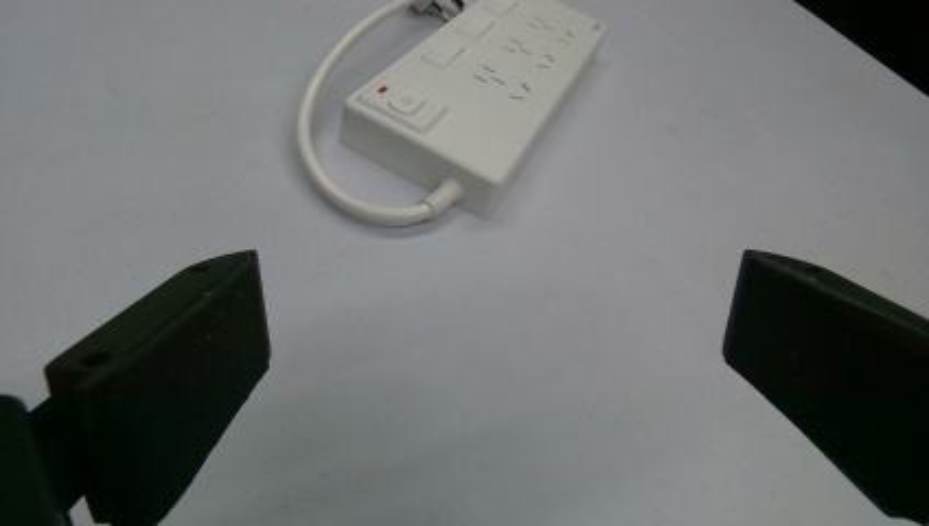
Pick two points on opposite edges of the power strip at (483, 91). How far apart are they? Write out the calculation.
Real size ≈ 8.7 cm
Opposite edges: (415, 46), (542, 129)
Size in pixels = sqrt((542 - 415)^2 + (129 - 46)^2) = 152 px
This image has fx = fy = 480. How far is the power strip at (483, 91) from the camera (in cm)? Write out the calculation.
Depth = focal length * real size / size in pixels = 480 * 8.7 / 152 = 27.5 cm
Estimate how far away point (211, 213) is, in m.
0.197
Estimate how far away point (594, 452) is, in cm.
17.6
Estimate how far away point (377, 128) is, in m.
0.226
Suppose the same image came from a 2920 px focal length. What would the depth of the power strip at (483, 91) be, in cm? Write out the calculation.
Depth = focal length * real size / size in pixels = 2920 * 8.7 / 152 = 167.1 cm
